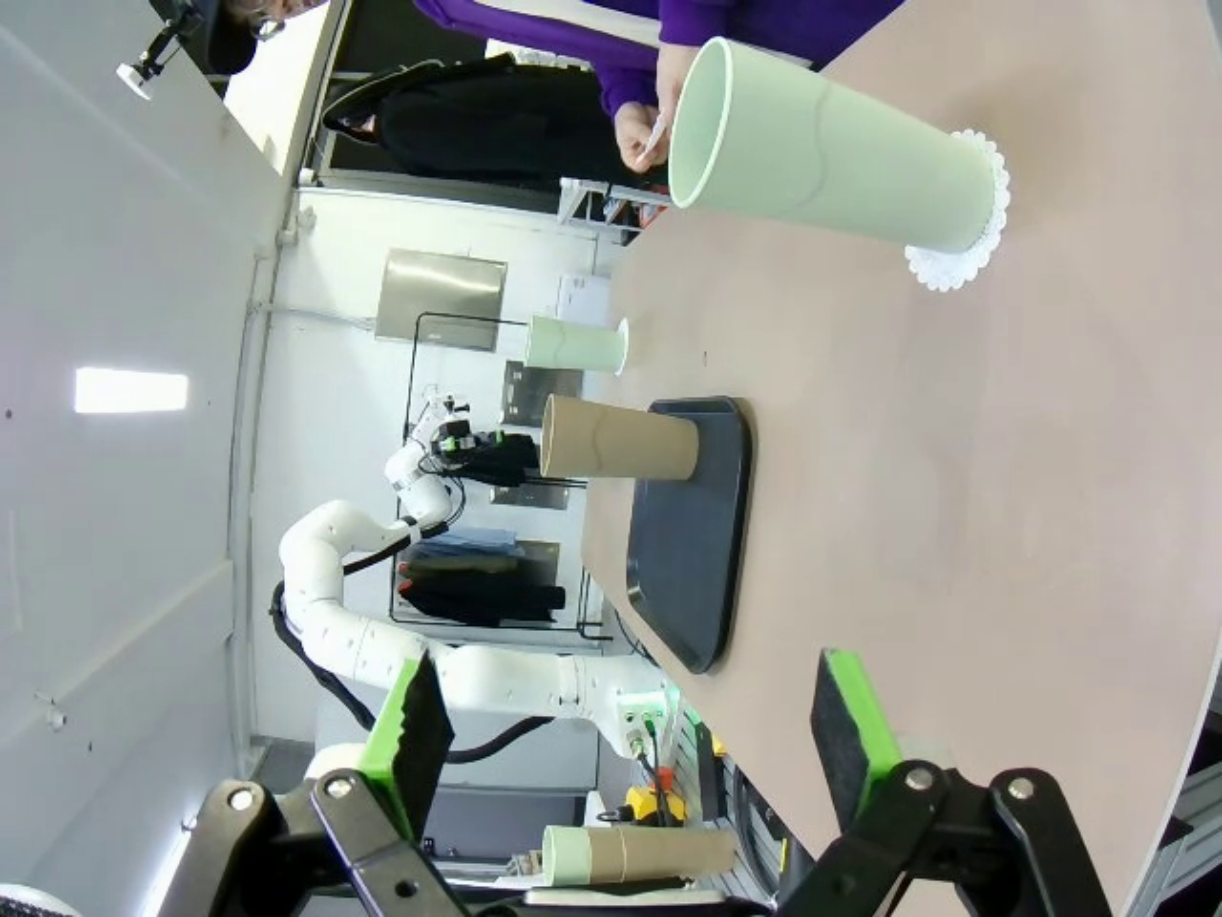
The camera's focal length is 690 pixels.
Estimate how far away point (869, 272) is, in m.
0.428
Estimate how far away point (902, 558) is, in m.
0.376
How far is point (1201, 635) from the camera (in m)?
0.180
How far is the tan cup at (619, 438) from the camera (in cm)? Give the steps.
Actual size: about 7.0 cm
Edge pixels: (619, 476), (620, 407)
Size in the image = sqrt((620 - 619)^2 + (476 - 407)^2) = 69 px
Distance = focal length * actual size / size in the image = 690 * 7.0 / 69 = 70.0 cm
